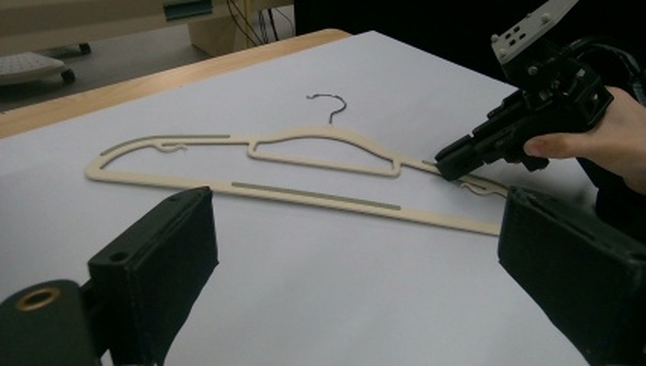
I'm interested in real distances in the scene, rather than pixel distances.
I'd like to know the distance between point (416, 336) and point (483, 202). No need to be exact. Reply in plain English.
About 6 in apart.

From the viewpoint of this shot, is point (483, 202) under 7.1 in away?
No.

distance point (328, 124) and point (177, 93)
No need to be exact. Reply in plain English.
About 8 in apart.

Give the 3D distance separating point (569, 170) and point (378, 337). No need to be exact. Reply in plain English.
They're about 12 in apart.

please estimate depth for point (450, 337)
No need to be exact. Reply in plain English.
The depth is 8 in.

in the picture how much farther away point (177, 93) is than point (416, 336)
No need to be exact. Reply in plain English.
It's 8 in deeper.

